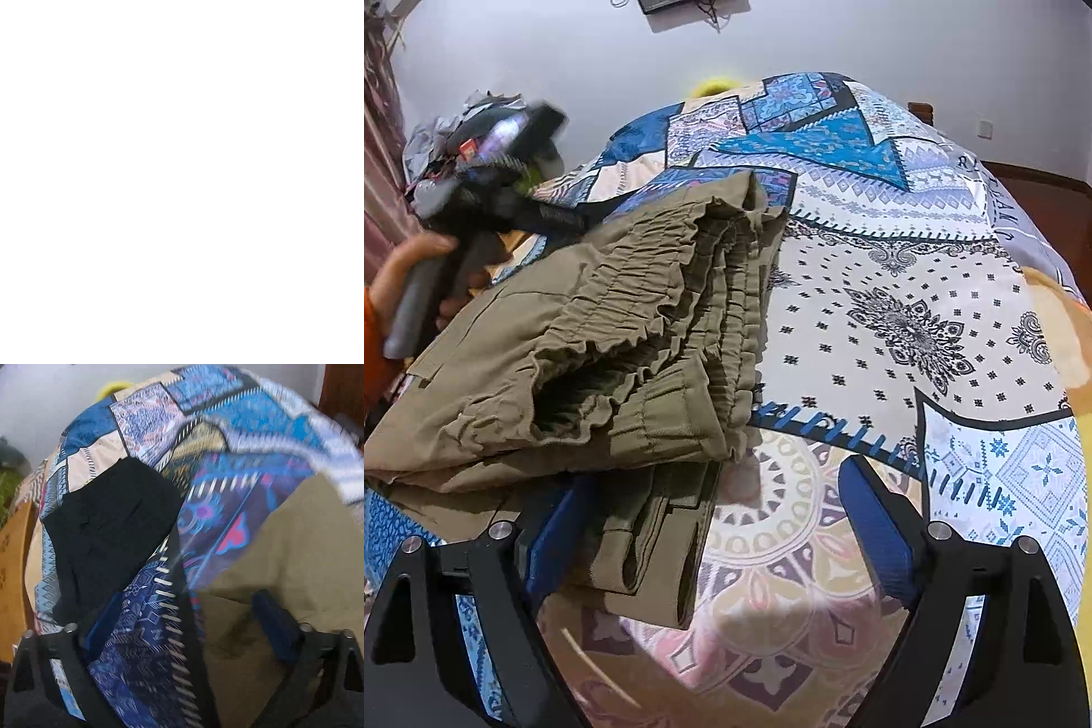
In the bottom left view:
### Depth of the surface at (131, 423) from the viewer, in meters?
0.338 meters.

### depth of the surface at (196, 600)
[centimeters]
12.5 centimeters.

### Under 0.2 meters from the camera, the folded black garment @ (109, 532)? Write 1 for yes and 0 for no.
0

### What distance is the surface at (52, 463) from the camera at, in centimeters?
36.2 centimeters.

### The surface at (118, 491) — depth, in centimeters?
27.5 centimeters.

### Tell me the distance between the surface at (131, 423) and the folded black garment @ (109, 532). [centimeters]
29.8 centimeters.

